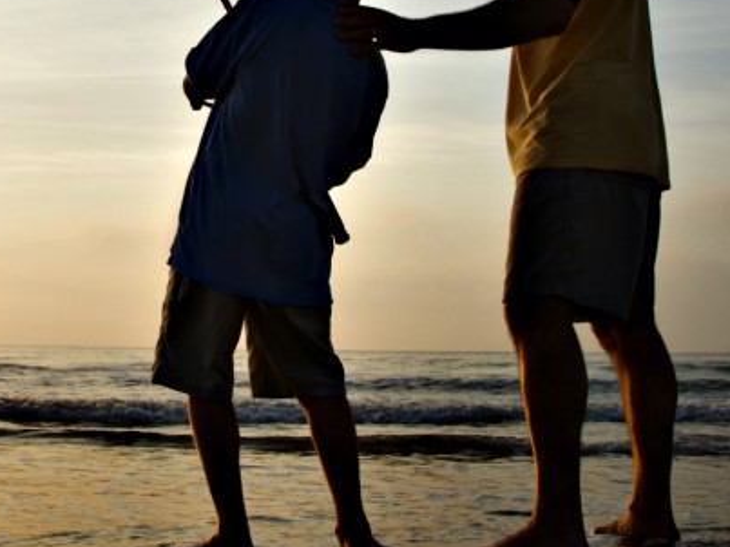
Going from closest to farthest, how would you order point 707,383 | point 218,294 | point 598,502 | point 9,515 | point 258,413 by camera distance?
point 218,294 → point 9,515 → point 598,502 → point 258,413 → point 707,383

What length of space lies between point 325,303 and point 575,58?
0.85 m

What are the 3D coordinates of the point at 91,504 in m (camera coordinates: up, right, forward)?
(-0.78, -0.93, 4.27)

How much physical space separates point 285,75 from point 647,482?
1484 mm

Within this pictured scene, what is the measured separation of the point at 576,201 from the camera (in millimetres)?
3071

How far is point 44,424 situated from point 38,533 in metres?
5.67

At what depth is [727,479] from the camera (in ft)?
18.7

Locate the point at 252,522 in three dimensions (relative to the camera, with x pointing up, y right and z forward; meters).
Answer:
(-0.76, -0.35, 3.94)

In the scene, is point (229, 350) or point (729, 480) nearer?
point (229, 350)

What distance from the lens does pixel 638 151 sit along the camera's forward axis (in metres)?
3.12

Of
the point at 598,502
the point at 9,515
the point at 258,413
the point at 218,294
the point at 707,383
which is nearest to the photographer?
the point at 218,294

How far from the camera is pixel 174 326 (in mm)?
3086

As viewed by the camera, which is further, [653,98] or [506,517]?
[506,517]

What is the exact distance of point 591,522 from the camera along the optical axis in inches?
169

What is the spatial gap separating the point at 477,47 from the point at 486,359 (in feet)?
74.1

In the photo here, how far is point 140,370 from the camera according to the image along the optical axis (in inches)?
789

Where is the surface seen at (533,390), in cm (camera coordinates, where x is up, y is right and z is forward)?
(-27, 39, 309)

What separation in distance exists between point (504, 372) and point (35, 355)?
9.28m

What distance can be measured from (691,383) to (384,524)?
48.8 ft

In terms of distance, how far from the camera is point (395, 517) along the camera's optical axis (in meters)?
4.21

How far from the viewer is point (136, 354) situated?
1067 inches

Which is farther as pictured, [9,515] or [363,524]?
[9,515]

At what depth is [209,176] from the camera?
3078mm
